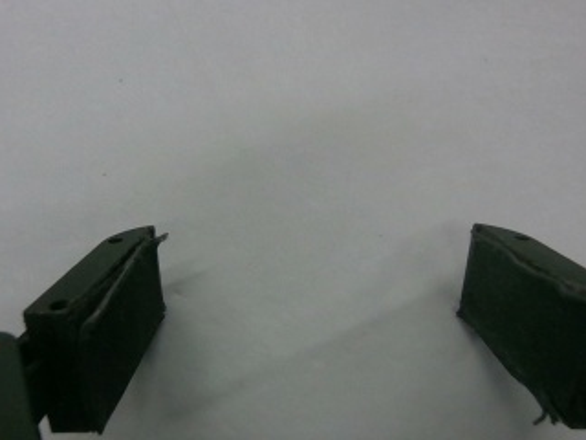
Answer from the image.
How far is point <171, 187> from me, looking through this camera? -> 4.7 inches
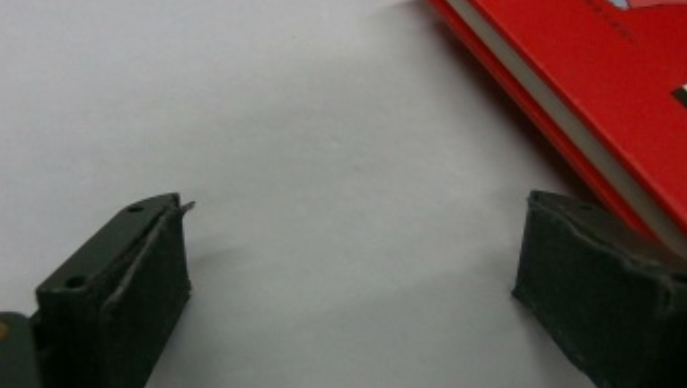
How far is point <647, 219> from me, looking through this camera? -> 3.8 inches
